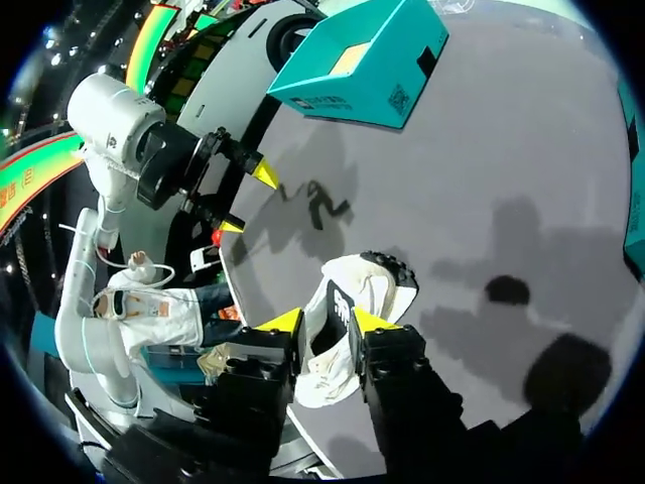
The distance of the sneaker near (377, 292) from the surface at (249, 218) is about 57.1cm.
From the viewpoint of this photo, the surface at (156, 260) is 212.0cm away.
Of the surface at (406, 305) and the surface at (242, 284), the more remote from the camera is the surface at (242, 284).
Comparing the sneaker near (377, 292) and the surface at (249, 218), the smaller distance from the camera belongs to the sneaker near (377, 292).
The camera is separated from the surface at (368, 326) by 9.4cm.
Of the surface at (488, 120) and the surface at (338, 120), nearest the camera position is the surface at (488, 120).
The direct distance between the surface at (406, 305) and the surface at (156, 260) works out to 300.1cm.
